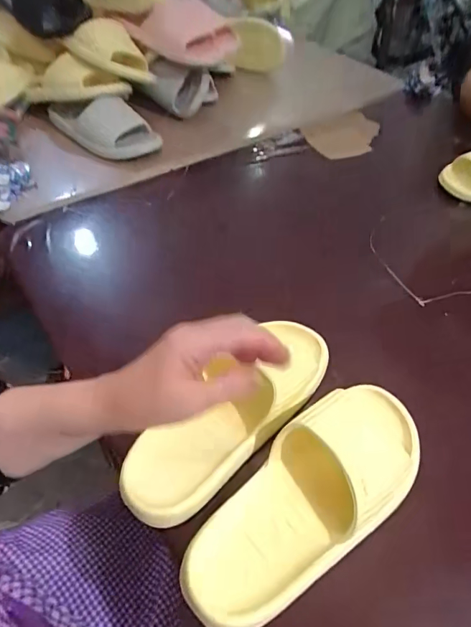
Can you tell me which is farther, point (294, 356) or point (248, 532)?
point (294, 356)

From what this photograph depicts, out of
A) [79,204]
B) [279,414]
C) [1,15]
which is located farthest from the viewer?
[1,15]

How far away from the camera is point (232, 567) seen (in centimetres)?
33.1

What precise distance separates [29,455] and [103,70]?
0.633 meters

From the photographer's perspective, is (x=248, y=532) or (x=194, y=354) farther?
(x=248, y=532)

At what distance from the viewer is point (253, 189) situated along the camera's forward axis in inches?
36.85

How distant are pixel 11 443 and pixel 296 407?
25.2cm

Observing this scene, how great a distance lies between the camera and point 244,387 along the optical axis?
301 mm

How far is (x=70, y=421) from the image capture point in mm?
321

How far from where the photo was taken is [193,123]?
0.851 metres

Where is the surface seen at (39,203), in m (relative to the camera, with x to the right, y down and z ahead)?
(-0.308, -0.173, 0.685)

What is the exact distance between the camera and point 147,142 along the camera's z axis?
75.1cm

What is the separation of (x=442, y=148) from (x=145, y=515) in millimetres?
891

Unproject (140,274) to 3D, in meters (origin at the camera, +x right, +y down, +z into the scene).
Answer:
(-0.181, -0.075, 0.830)

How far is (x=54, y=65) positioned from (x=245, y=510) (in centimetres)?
82.3

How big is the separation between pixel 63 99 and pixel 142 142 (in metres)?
0.174

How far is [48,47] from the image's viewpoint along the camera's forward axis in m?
0.805

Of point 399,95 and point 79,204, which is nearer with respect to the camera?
point 79,204

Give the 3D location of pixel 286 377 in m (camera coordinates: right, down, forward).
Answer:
(0.048, 0.061, 0.412)

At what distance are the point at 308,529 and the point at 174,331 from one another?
0.662 ft

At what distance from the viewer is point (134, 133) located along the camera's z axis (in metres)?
0.753

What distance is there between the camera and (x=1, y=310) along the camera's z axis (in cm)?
91.7

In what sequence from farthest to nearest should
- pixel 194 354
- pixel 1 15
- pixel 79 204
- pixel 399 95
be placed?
pixel 399 95
pixel 1 15
pixel 79 204
pixel 194 354
